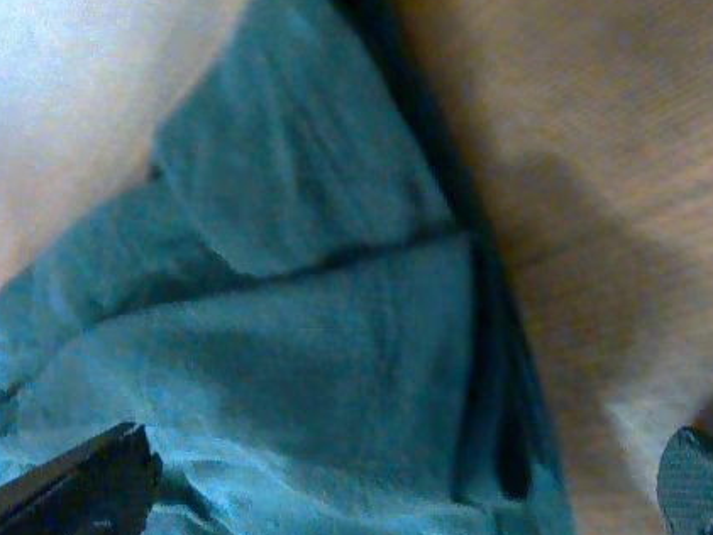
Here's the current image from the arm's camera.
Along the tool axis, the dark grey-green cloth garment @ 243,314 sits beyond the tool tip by 0.053m.
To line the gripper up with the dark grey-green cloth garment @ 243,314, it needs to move 0.044m left.
